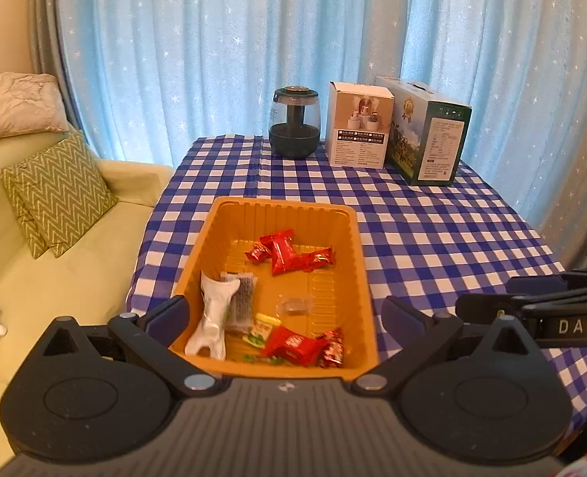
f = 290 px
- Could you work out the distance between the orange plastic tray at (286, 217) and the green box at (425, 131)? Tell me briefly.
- Somewhere around 355 millimetres.
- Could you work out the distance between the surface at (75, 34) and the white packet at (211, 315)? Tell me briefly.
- Somewhere around 1292 millimetres.
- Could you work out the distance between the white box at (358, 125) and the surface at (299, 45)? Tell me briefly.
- Somewhere around 381 millimetres.
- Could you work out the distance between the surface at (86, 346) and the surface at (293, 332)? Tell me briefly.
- Somewhere around 279 millimetres.
